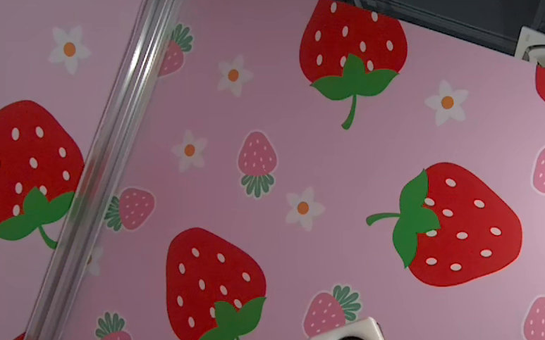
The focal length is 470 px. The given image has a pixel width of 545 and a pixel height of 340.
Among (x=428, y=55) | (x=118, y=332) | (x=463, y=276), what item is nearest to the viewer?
(x=463, y=276)

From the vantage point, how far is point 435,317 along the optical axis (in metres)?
0.615

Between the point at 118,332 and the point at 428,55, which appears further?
the point at 118,332

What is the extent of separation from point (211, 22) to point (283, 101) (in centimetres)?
17.5

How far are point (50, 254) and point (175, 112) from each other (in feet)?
0.908

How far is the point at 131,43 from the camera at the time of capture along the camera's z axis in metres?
0.866

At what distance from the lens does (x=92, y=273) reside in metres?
0.846

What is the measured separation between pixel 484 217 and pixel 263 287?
33.9 cm

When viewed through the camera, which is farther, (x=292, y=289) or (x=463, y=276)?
(x=292, y=289)

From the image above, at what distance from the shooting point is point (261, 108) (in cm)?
77.3

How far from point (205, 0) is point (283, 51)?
0.157m

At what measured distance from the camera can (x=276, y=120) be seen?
760 millimetres

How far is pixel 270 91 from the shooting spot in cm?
77.2

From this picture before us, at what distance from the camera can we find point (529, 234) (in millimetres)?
579

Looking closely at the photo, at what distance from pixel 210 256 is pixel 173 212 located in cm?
9.0

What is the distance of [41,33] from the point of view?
0.764 meters

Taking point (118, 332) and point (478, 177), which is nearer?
point (478, 177)

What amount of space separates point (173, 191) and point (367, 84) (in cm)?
33.8

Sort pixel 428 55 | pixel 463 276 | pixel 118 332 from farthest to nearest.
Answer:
pixel 118 332
pixel 428 55
pixel 463 276

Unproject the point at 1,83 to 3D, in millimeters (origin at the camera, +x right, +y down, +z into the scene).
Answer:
(-318, -96, 737)

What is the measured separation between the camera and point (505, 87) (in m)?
0.622

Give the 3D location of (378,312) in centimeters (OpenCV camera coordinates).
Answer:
(14.9, 19.1, 64.9)

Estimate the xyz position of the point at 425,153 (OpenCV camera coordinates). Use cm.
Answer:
(21.9, -2.2, 65.6)
